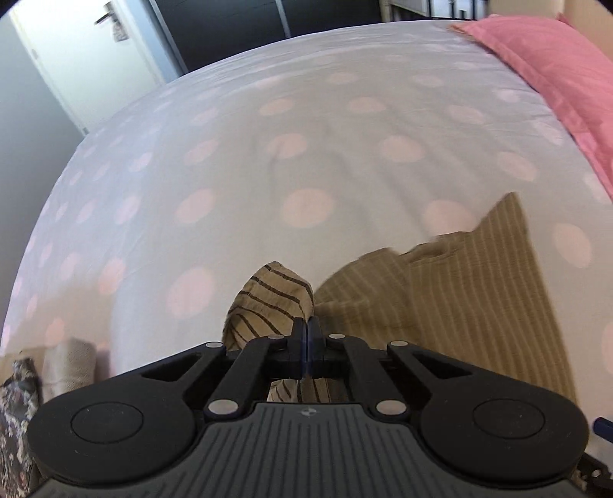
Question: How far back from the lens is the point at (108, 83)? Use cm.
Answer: 136.3

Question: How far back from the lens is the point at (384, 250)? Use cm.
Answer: 28.3

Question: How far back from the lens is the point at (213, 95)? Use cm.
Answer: 61.5

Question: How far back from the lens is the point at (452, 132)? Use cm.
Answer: 36.6

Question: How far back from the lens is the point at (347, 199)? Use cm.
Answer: 34.1

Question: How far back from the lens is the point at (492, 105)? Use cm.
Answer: 38.4

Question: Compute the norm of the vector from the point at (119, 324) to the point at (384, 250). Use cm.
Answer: 35.1

